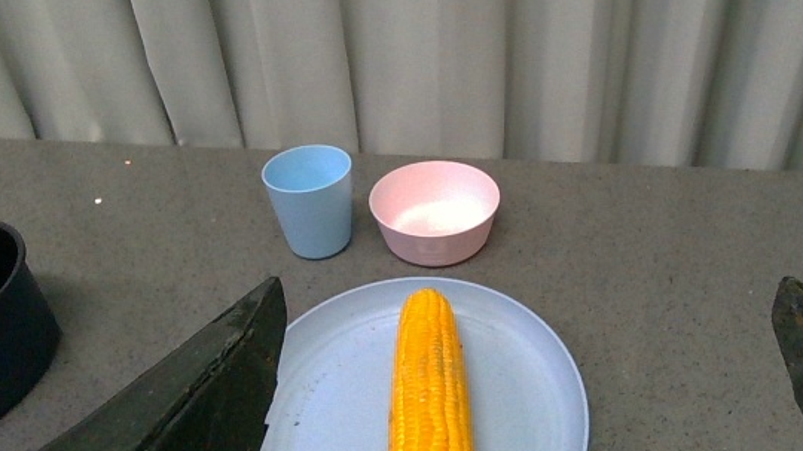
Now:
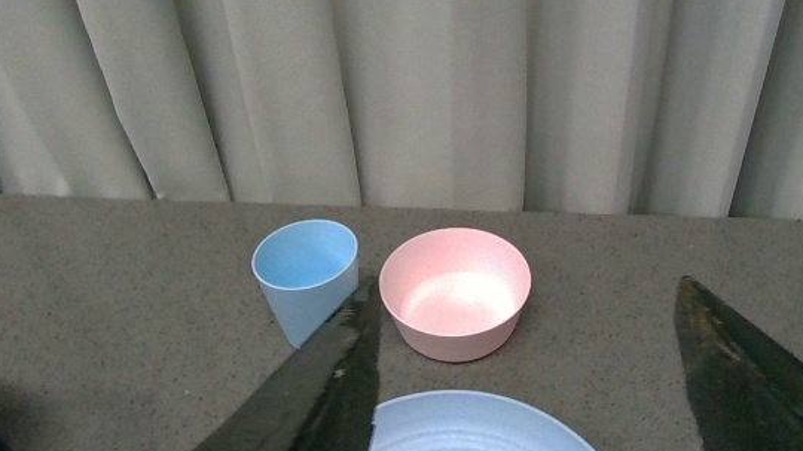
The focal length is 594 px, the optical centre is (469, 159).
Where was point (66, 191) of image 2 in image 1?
[99, 137]
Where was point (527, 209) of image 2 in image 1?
[506, 156]
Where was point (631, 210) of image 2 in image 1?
[598, 158]
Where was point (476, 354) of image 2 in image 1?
[451, 261]
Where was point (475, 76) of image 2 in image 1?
[458, 32]
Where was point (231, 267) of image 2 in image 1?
[243, 196]
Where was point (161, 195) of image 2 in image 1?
[182, 142]
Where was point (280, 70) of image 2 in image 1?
[290, 24]
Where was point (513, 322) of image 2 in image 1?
[484, 232]
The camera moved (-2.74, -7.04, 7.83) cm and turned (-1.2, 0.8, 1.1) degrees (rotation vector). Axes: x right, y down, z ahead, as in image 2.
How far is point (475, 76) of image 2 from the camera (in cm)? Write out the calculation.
Same point in image 1: (458, 32)
Lens distortion: small
Without the rotation = (458, 32) rotated by (1.2, -0.8, -1.1) degrees = (447, 19)
Parallax in y = 19 − 76 = -57 px
Pixels from centre = 19 − 159 = -140 px
Depth = (focal length × move down − pixels from centre × move ahead) / parallax = (594 × (-7.04) − (-140) × 7.83) / (-57) = (-4181.76 − (-1096.2)) / (-57) = -3085.56 / (-57) = 54.1 cm
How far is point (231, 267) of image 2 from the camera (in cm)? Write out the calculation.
Same point in image 1: (243, 196)
Lens distortion: small
Without the rotation = (243, 196) rotated by (1.2, -0.8, -1.1) degrees = (234, 188)
Parallax in y = 188 − 267 = -79 px
Pixels from centre = 188 − 159 = 29 px
Depth = (focal length × move down − pixels from centre × move ahead) / parallax = (594 × (-7.04) − 29 × 7.83) / (-79) = (-4181.76 − 227.07) / (-79) = -4408.83 / (-79) = 55.8 cm
